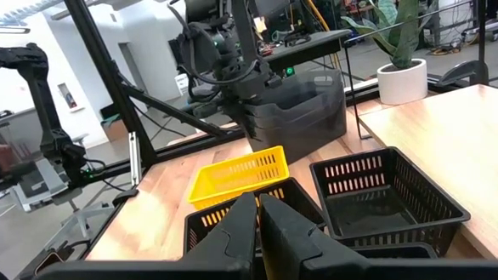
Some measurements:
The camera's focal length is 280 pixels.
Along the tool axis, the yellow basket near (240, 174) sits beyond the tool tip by 35.8 cm.
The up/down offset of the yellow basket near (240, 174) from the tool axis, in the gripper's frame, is 15.4 cm down.
